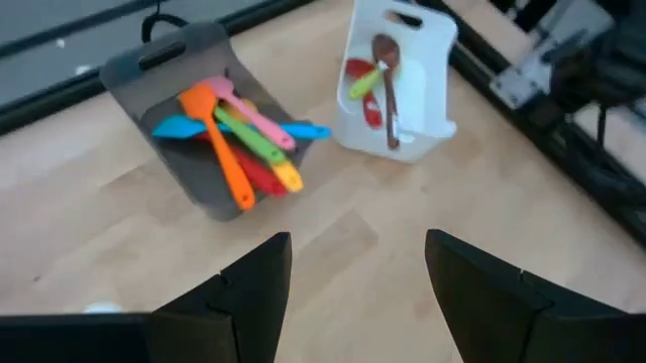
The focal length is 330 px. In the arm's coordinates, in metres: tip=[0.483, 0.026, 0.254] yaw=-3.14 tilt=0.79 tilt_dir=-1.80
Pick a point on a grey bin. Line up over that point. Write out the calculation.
Grey bin: pixel (192, 151)
Spot straight below the gripper: (280, 301)
Gap right in the picture ~ -0.114 m
Gap up in the picture ~ 0.167 m
Picture right, in the arm's axes = (cos(yaw), sin(yaw)) = (cos(-3.14), sin(-3.14)) = (-1.000, -0.002)
Picture up, in the arm's axes = (-sin(yaw), cos(yaw)) = (0.002, -1.000)
Move = gap right * picture right + gap up * picture up = -0.114 * (-1.000, -0.002) + 0.167 * (0.002, -1.000) = (0.114, -0.167) m
New position = tip + move = (0.483, 0.026) + (0.114, -0.167) = (0.597, -0.141) m
Distance to move = sqrt(0.114**2 + (-0.167)**2) = 0.202 m
Lined up to begin with (within 0.02 m)? 0.202 >= 0.02, so no
